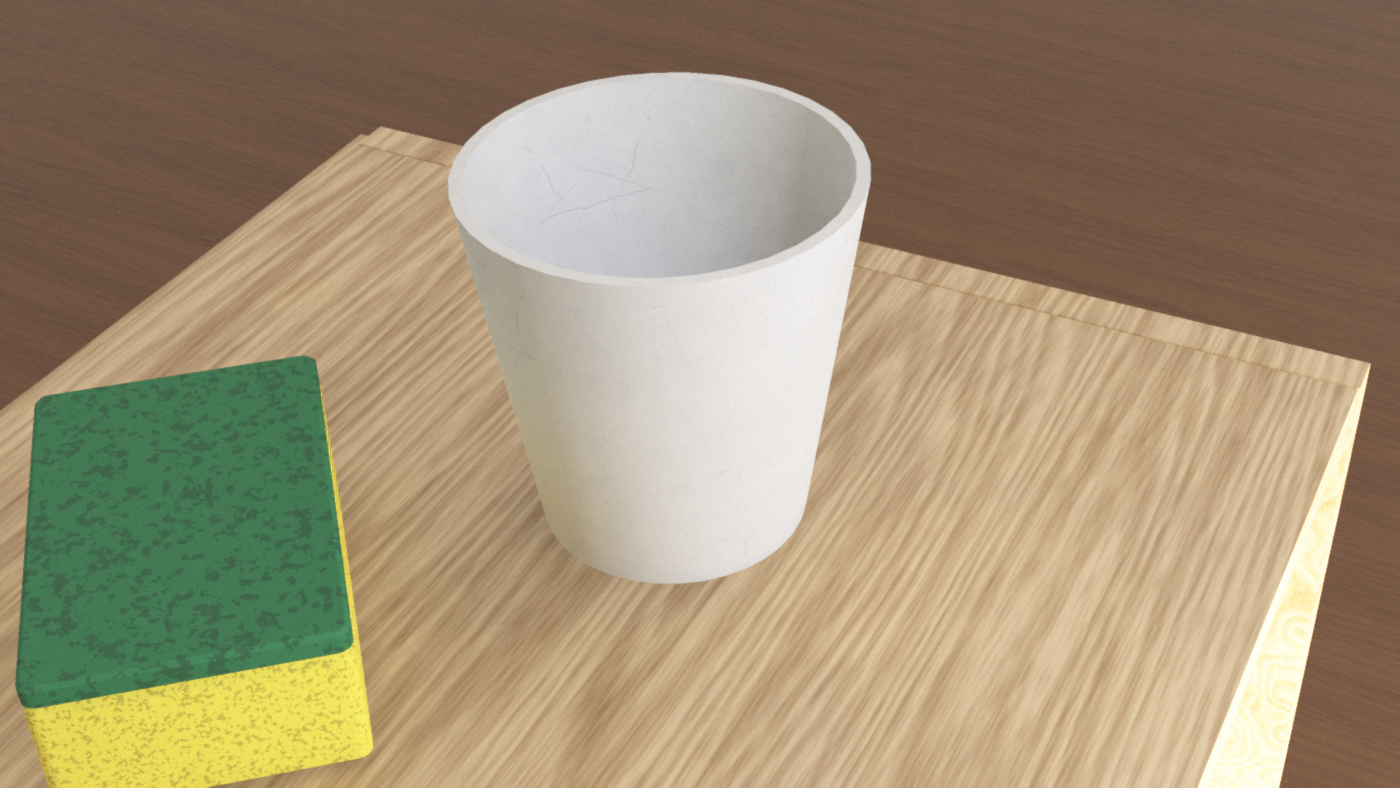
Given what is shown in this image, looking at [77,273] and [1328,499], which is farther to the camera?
[77,273]

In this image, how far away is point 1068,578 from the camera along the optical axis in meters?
0.441

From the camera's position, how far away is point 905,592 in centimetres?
43.8

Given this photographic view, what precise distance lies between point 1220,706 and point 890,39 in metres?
1.738

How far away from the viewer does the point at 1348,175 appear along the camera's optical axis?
1.827 m

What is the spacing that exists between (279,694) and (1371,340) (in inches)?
54.67

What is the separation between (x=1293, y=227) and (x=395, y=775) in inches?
59.14

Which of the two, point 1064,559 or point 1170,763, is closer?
point 1170,763

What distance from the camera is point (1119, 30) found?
2.085 m

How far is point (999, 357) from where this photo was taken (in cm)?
51.0

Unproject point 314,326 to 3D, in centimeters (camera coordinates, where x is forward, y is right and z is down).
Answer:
(53.2, -10.6, -1.9)

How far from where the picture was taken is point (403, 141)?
0.613 m

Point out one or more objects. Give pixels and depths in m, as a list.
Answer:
- cup (668, 368): 0.394 m

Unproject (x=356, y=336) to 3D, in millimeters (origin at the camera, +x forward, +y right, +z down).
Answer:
(527, -93, -16)

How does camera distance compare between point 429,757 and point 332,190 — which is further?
point 332,190

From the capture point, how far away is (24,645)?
379 mm

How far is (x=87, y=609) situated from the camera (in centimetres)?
38.7

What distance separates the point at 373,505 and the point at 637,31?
5.586 ft
